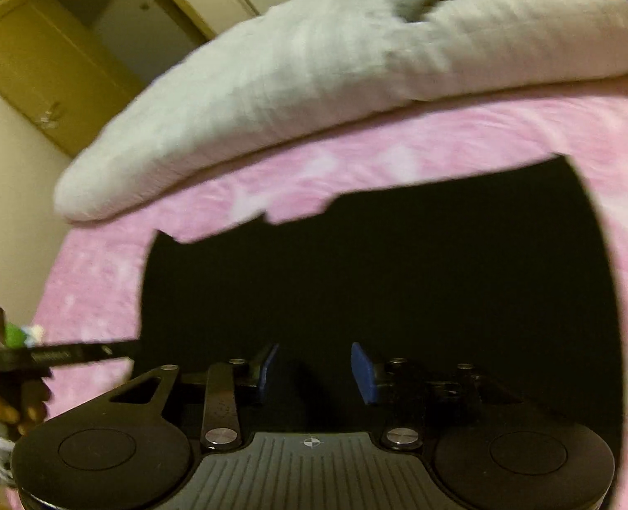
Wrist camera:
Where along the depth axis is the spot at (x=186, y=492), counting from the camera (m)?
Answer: 0.038
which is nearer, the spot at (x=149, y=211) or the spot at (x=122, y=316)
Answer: spot at (x=122, y=316)
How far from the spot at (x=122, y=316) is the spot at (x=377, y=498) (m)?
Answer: 0.292
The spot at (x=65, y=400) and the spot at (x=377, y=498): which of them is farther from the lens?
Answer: spot at (x=65, y=400)
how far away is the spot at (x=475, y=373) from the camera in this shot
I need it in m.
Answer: 0.082
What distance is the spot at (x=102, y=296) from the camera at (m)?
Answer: 0.301
